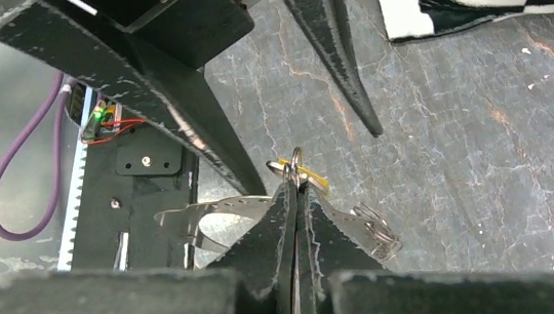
What is the depth value of the spot at pixel (x=326, y=148) in cm? Tell me briefly.
Along the camera's viewing axis, the spot at pixel (x=326, y=148) is 47.8 centimetres out.
What is the depth value of the spot at pixel (x=526, y=146) in cm? Tell me briefly.
Along the camera's viewing axis, the spot at pixel (x=526, y=146) is 46.7 centimetres out.
What is the depth value of the spot at pixel (x=408, y=128) in cm? Tell me briefly.
Along the camera's viewing axis, the spot at pixel (x=408, y=128) is 48.0 centimetres out.
What is the depth value of the spot at pixel (x=130, y=85) in cm? Tell me briefly.
Along the camera's viewing axis, the spot at pixel (x=130, y=85) is 16.5 centimetres out.
What is the depth value of the spot at pixel (x=134, y=200) in cm? Tell me briefly.
Along the camera's viewing axis, the spot at pixel (x=134, y=200) is 46.5 centimetres out.
What is the depth value of the spot at pixel (x=538, y=160) in cm? Tell me briefly.
Along the camera's viewing axis, the spot at pixel (x=538, y=160) is 46.1 centimetres out.
Depth to the spot at pixel (x=436, y=123), please. (in cm) Tell me briefly.
The spot at pixel (x=436, y=123) lies at roughly 48.0 centimetres from the camera.
Could you work out the distance between the spot at pixel (x=408, y=128) and the spot at pixel (x=326, y=148) in cm? Tell me briefly.
Straight-line distance, the spot at pixel (x=408, y=128) to the spot at pixel (x=326, y=148): 9.4 centimetres.
